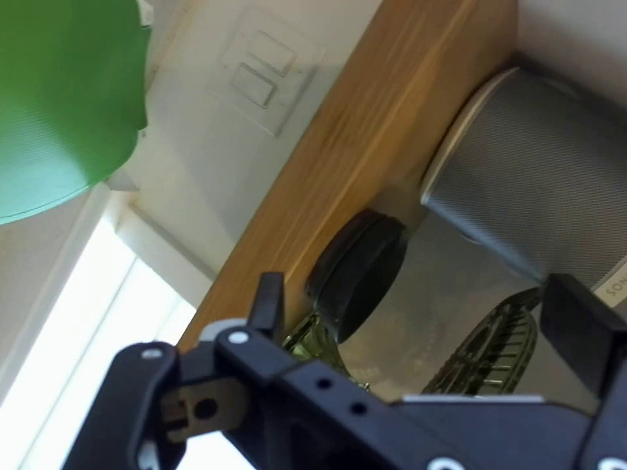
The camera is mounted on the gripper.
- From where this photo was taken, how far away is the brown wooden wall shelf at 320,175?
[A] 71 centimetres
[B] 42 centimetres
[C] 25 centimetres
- C
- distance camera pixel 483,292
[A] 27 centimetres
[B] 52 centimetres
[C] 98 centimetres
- B
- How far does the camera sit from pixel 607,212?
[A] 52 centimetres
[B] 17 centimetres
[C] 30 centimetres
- C
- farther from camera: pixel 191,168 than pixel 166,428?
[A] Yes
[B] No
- A
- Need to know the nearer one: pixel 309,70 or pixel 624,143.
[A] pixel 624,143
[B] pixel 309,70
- A
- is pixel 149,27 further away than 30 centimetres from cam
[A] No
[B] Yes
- B
